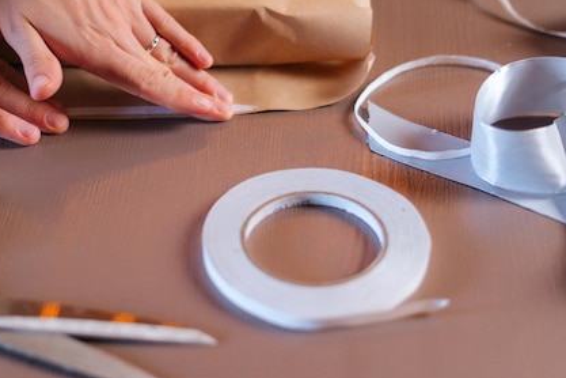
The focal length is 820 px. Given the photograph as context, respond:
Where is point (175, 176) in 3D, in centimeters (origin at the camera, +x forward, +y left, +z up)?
(59, 8, 1)

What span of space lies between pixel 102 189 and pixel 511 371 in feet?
0.96

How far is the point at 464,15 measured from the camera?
76 cm

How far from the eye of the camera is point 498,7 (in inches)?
30.1

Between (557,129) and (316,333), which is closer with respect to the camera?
(316,333)

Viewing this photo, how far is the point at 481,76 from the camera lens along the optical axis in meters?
0.68

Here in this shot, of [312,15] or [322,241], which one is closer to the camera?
[322,241]

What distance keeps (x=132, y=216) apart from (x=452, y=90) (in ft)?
0.93

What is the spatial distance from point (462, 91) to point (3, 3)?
370mm

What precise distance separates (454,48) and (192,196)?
286 mm

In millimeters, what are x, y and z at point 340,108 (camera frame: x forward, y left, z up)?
(652, -45, 64)

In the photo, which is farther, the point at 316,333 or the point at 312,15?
the point at 312,15

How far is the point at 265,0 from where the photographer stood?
0.66 m

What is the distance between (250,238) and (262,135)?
12cm

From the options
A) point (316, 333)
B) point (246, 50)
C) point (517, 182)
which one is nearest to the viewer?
point (316, 333)

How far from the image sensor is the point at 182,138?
0.62 metres

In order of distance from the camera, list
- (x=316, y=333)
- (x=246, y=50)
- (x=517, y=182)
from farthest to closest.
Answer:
1. (x=246, y=50)
2. (x=517, y=182)
3. (x=316, y=333)

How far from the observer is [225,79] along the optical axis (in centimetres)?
68

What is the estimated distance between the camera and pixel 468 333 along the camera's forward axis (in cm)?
48

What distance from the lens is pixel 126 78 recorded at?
0.62 meters

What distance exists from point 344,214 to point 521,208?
0.40 feet

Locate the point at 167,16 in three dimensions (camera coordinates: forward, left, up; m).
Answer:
(0.65, 0.09, 0.14)

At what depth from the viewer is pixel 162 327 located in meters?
0.47
